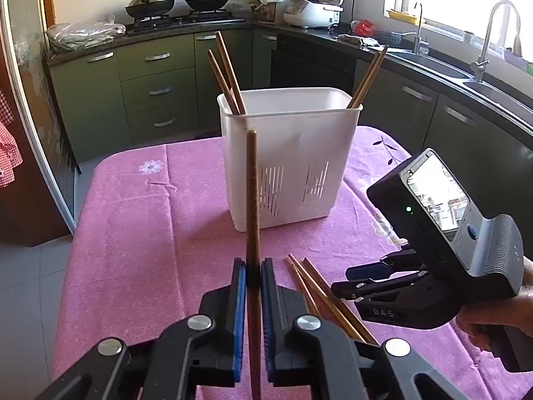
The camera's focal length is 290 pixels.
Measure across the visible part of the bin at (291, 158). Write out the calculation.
True size ~ 16.4 cm
Opposite edges: (288, 87), (301, 221)
Size in pixels = sqrt((301 - 288)**2 + (221 - 87)**2) = 135 px
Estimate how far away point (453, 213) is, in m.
0.157
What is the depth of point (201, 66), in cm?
163.1
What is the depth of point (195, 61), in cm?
159.4
